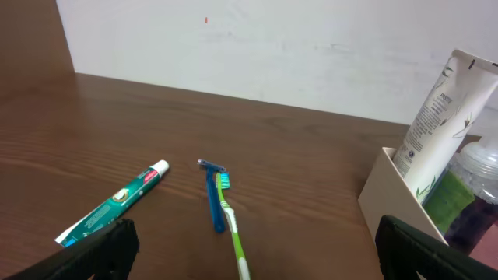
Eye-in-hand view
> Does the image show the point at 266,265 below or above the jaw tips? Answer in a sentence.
The point at 266,265 appears below the jaw tips in the image.
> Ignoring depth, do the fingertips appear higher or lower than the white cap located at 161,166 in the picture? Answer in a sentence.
The fingertips are lower in the picture.
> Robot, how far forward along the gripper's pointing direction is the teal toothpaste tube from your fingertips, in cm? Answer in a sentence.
It's 14.8 cm.
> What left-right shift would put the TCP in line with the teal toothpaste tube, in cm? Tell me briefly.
15.6 cm to the left, more or less.
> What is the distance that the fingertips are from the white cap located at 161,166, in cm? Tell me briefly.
27.8 cm in a straight line.
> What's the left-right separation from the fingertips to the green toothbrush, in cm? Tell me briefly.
Maybe 4.0 cm to the left.
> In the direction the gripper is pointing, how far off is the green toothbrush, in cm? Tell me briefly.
22.9 cm ahead.
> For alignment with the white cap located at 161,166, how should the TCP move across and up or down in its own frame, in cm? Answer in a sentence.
It's 12.2 cm to the left and 11.2 cm down.
